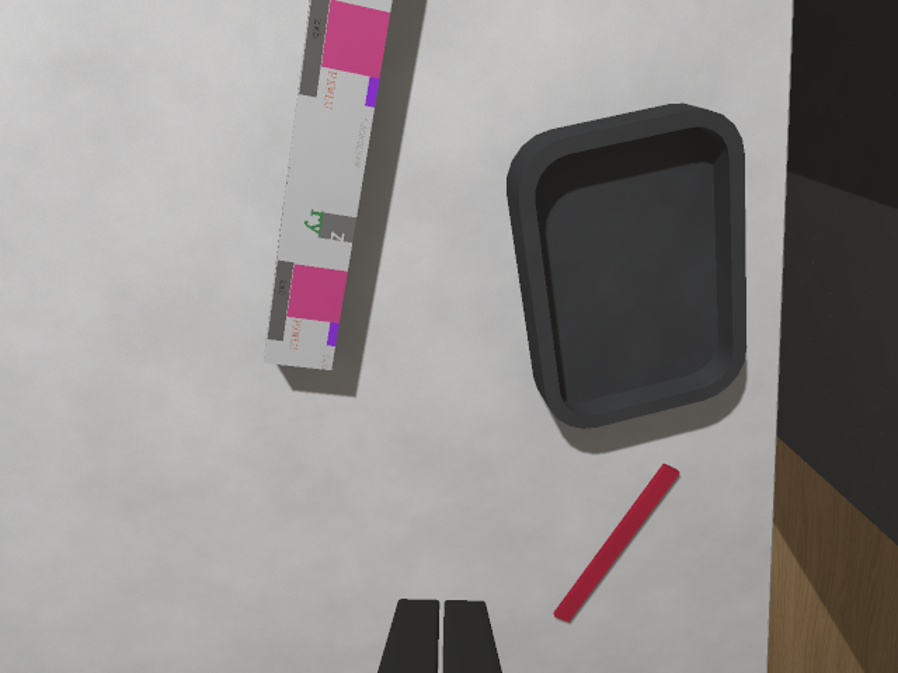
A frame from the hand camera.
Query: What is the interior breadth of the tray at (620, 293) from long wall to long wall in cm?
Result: 9.9 centimetres
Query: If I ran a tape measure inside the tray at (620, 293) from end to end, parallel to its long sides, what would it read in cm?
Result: 14.5 centimetres
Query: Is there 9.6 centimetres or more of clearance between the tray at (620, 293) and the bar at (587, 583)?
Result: nope
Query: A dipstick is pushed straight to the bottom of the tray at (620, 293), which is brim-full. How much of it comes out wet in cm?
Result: 1.7 centimetres
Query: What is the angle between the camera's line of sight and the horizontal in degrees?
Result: 65 degrees
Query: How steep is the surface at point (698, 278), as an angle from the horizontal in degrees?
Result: 0 degrees
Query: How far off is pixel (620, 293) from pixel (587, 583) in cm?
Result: 20.2 centimetres
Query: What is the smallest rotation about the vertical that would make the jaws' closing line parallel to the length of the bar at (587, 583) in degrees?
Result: 61 degrees
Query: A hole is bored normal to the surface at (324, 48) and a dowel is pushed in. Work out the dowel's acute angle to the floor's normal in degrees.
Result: 0 degrees
